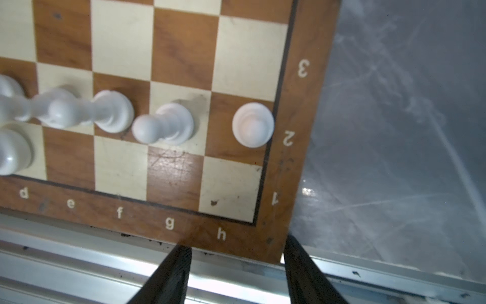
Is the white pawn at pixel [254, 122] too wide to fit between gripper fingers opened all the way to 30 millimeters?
no
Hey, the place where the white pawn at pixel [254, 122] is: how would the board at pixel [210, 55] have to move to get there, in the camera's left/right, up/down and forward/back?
right: 17 millimeters, down: 26 millimeters, back: 5 millimeters
